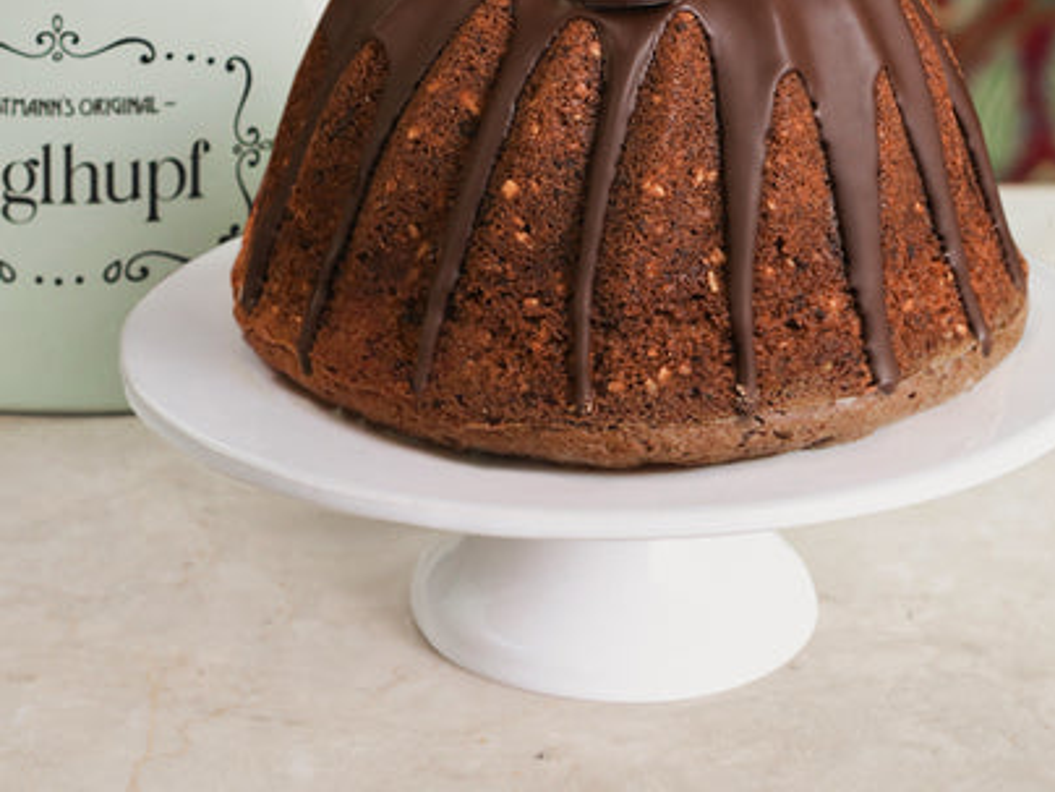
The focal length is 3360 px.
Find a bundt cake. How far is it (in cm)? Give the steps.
Pixel: (633, 181)
Edge pixels: (265, 181), (993, 189)
Apparent size = sqrt((993 - 265)**2 + (189 - 181)**2) = 728 px
True size ~ 17.9 cm
Depth = focal length * true size / apparent size = 3360 * 17.9 / 728 = 82.6 cm
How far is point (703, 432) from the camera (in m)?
0.810
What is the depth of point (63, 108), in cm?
95.2
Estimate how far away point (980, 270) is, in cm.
86.3
